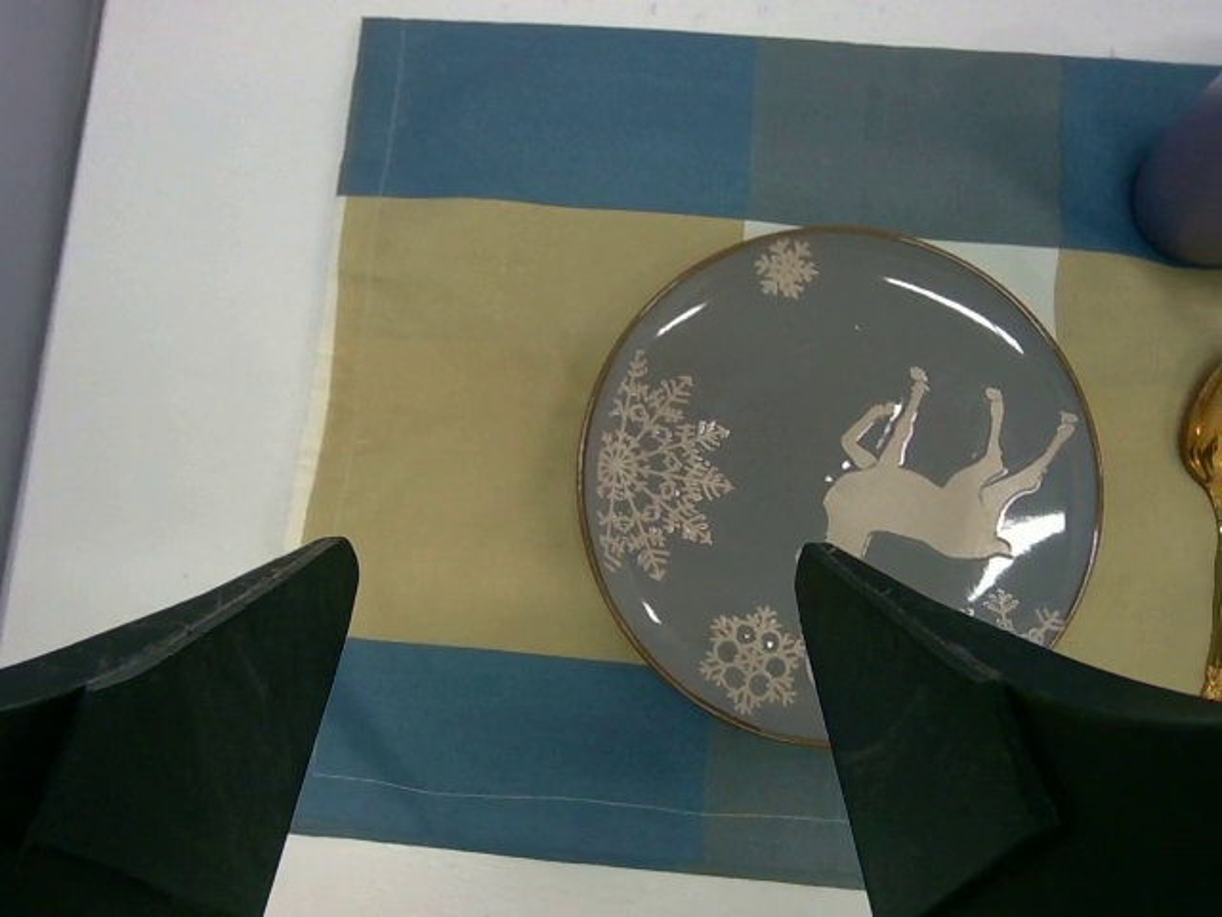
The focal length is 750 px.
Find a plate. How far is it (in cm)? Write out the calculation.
Pixel: (833, 383)
Edge pixels: (597, 575), (1067, 369)
Size in pixels = sqrt((1067 - 597)**2 + (575 - 369)**2) = 513 px
Real size ~ 21.2 cm
Depth = focal length * real size / size in pixels = 750 * 21.2 / 513 = 31.0 cm
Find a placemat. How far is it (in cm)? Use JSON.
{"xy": [541, 170], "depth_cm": 33.3}
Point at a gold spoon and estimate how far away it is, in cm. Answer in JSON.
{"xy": [1203, 428], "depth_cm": 31.1}
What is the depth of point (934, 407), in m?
0.315
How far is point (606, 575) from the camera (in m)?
0.304
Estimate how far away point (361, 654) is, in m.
0.316
